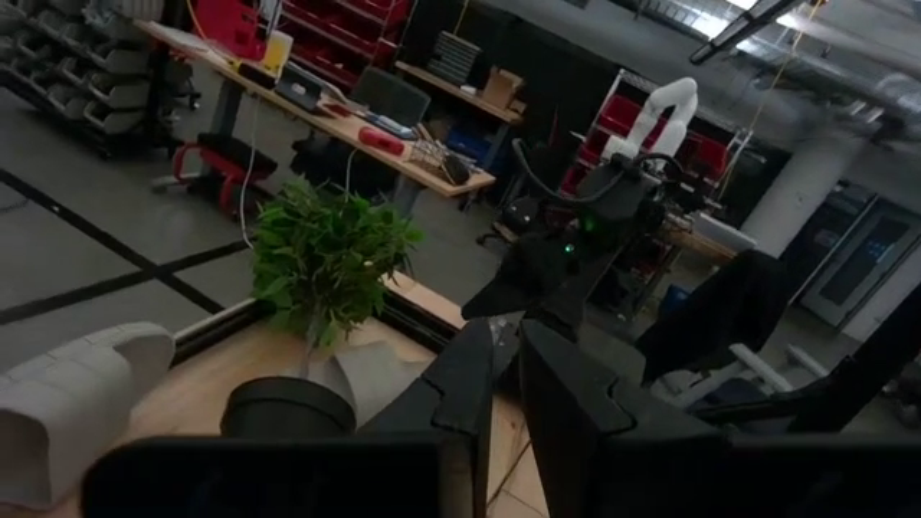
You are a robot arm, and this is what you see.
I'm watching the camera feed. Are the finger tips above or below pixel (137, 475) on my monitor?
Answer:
above
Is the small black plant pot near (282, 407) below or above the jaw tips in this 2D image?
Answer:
below
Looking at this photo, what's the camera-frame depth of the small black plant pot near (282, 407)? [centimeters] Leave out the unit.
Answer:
38.7
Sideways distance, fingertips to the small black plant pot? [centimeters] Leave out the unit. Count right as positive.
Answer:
-16.2
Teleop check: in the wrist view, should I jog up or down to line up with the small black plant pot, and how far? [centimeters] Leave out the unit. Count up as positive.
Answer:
-19.1
